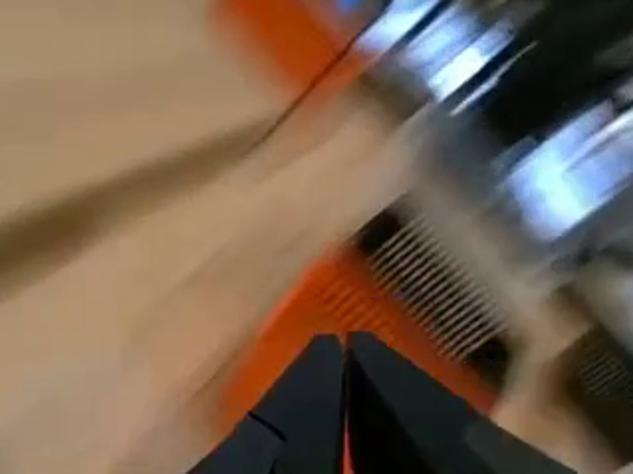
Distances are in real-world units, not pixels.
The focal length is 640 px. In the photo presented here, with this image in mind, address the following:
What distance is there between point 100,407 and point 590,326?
639 mm

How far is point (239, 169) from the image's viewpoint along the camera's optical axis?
1.621ft

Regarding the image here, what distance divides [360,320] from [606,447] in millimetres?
346

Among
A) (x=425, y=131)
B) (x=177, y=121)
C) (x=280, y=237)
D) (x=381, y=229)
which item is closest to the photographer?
(x=177, y=121)

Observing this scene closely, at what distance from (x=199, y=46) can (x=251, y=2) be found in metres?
0.138

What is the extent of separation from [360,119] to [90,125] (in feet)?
1.251

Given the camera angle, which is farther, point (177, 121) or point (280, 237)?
point (280, 237)

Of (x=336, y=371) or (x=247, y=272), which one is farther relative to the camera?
(x=247, y=272)

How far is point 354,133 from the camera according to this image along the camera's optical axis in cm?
66.5

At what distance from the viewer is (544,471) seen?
61mm

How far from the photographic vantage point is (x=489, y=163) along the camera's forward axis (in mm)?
818

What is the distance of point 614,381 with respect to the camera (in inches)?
27.89

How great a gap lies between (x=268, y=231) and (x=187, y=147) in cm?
8.9

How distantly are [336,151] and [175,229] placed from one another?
0.803 feet

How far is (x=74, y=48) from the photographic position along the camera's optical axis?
0.389 metres

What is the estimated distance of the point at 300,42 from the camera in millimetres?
615

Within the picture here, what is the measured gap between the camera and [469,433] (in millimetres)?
70

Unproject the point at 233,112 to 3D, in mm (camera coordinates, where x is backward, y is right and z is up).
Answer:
(-479, -63, 93)

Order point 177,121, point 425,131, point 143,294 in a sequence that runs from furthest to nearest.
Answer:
point 425,131
point 177,121
point 143,294

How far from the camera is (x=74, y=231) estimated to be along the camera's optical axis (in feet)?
1.159

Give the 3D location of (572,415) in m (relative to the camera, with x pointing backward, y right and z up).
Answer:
(-0.616, 0.241, -0.169)

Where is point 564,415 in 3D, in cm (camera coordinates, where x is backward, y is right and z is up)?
(-60.7, 23.1, -16.7)

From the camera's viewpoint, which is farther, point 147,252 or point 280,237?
point 280,237
